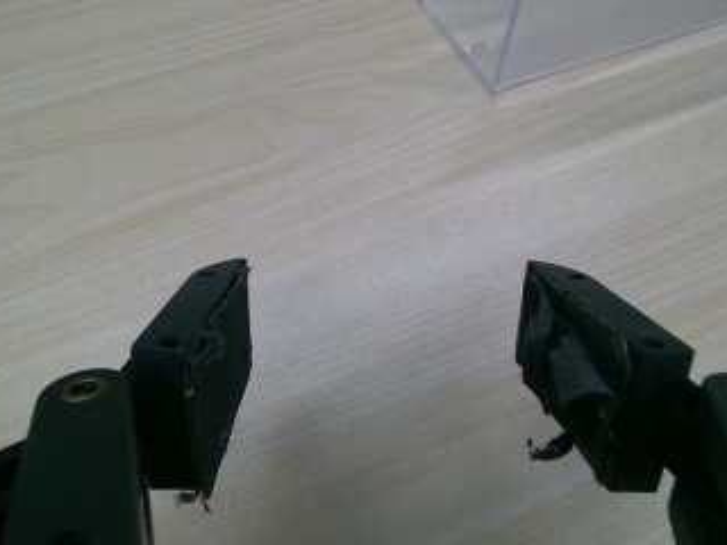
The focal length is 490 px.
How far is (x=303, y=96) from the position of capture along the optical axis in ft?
0.60

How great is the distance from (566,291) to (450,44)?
143 millimetres

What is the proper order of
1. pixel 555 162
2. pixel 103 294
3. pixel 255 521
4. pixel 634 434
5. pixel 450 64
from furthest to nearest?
pixel 450 64, pixel 555 162, pixel 103 294, pixel 255 521, pixel 634 434

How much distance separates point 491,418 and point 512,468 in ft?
0.04

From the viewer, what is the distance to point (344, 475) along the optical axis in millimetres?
117

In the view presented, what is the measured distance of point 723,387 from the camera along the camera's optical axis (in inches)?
2.56

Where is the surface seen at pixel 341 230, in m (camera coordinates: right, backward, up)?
(-0.007, -0.152, 0.013)

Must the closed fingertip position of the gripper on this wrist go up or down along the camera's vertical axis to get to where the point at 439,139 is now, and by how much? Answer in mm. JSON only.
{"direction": "up", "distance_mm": 52}

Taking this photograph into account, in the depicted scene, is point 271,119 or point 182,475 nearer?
point 182,475

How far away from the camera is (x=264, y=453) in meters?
0.12

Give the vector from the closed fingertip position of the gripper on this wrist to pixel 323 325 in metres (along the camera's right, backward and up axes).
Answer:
(-0.017, -0.023, -0.008)

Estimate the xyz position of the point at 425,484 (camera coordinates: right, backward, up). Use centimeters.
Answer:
(1.5, -11.6, -5.0)

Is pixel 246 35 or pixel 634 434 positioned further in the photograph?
pixel 246 35

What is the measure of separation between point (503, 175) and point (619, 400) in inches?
4.10

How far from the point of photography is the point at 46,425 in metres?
0.06

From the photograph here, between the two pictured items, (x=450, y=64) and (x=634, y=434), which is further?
(x=450, y=64)

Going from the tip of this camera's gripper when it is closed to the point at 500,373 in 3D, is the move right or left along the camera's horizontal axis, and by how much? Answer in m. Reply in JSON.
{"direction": "right", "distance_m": 0.030}

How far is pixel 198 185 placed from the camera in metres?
0.16

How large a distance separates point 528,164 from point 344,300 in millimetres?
77

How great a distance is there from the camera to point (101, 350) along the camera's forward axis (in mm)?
133

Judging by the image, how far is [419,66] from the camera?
18.8cm

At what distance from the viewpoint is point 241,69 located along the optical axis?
0.626ft

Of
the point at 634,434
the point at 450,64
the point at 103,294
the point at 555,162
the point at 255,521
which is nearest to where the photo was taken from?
the point at 634,434

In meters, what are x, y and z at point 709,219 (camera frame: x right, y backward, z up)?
(0.104, -0.151, 0.016)

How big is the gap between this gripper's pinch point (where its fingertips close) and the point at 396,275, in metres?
0.03

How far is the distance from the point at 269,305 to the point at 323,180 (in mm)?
48

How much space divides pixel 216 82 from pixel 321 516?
15.7 centimetres
